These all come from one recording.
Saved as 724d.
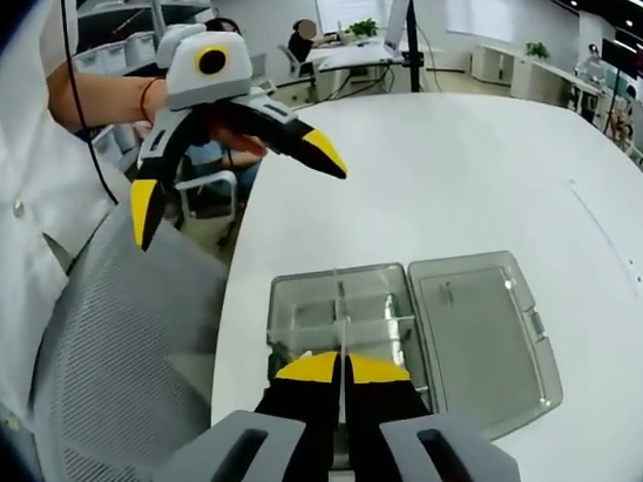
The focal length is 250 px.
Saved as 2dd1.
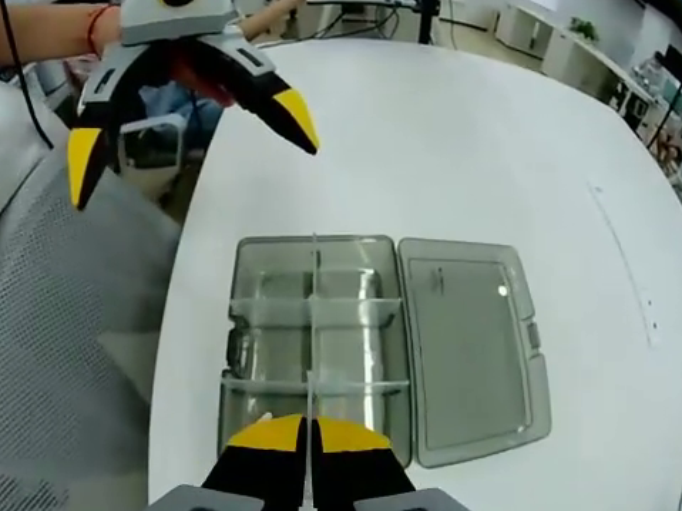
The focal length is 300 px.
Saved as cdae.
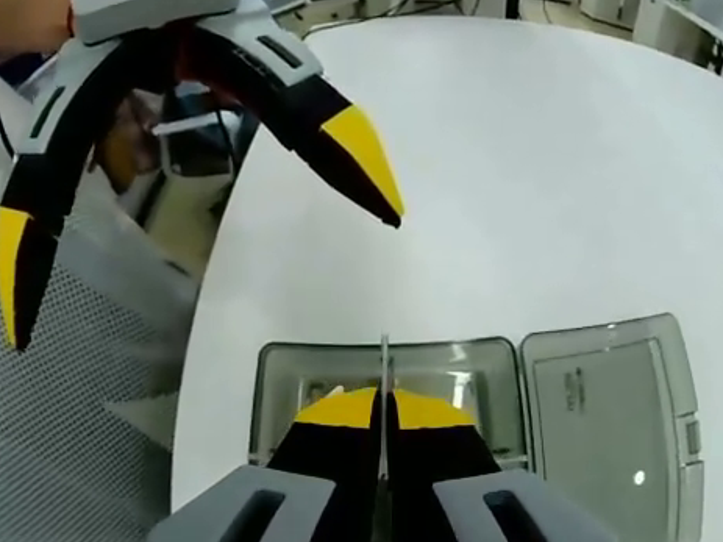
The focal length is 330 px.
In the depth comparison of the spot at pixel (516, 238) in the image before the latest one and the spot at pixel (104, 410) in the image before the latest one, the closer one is the spot at pixel (104, 410) in the image before the latest one.
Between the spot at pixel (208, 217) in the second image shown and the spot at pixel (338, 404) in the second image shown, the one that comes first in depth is the spot at pixel (338, 404) in the second image shown.
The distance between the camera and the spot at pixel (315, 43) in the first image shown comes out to two thousand four hundred fifty-three millimetres.
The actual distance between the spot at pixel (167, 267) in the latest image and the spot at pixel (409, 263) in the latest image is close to one hundred seventy-two millimetres.
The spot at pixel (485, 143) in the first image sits three hundred eighty millimetres from the camera.
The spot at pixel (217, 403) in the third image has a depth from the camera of one hundred seventy-nine millimetres.
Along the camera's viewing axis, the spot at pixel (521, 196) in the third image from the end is two hundred seventy-seven millimetres out.
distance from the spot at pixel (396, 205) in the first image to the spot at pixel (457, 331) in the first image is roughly one hundred eighty-five millimetres
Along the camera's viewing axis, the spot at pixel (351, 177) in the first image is three hundred sixty-nine millimetres out.
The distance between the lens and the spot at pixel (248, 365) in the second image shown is two hundred nine millimetres.
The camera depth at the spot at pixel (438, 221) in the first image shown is two hundred seventy-nine millimetres.
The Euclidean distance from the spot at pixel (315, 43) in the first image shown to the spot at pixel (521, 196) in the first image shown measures three thousand three hundred fourteen millimetres.
